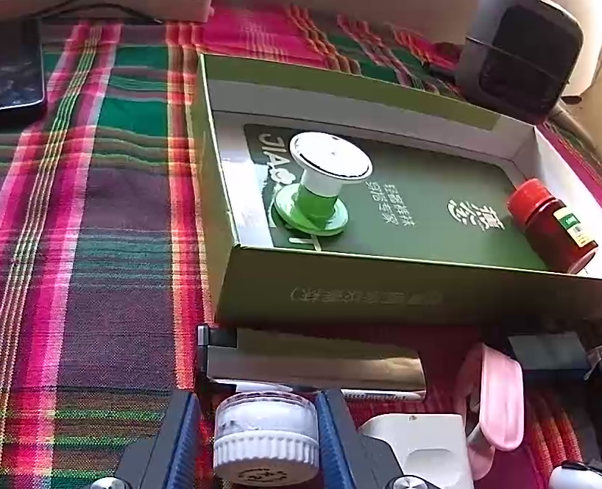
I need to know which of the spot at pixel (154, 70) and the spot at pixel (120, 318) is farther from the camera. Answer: spot at pixel (154, 70)
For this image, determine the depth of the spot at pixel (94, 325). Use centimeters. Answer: 13.4
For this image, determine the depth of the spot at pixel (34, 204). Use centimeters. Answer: 16.3
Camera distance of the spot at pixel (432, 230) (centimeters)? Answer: 22.2
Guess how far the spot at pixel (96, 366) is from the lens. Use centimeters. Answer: 12.4
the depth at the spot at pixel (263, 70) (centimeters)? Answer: 23.6
